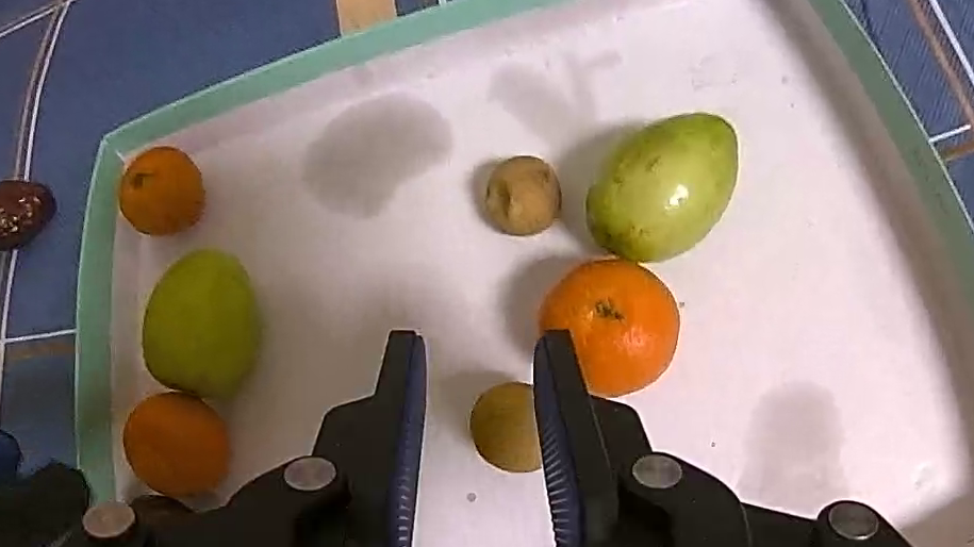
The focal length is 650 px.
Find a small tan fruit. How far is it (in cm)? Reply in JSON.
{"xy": [524, 197], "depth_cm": 19.8}
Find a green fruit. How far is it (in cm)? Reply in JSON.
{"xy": [660, 193], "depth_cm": 17.3}
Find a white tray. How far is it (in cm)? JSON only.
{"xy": [848, 355], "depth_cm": 16.9}
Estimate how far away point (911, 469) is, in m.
0.148
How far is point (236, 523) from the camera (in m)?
0.065
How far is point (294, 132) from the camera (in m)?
0.256
